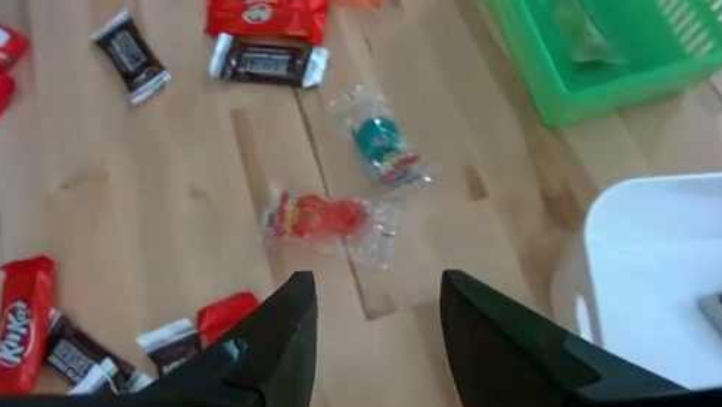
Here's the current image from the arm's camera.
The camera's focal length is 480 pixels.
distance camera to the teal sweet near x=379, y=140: 289 millimeters
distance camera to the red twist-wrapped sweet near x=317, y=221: 274 millimeters
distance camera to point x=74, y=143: 317 millimeters
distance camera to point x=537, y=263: 259 millimeters
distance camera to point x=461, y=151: 285 millimeters
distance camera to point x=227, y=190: 293 millimeters
